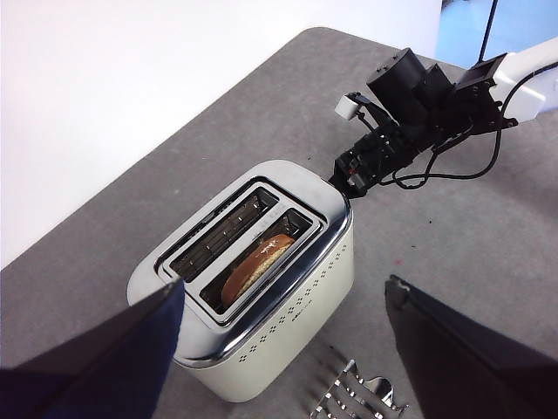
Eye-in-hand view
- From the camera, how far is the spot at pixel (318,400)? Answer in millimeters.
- ~494 mm
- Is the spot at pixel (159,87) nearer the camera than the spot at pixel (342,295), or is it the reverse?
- the spot at pixel (342,295)
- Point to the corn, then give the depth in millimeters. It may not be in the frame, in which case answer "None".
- None
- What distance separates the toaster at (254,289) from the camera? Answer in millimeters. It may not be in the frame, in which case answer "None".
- ~393 mm
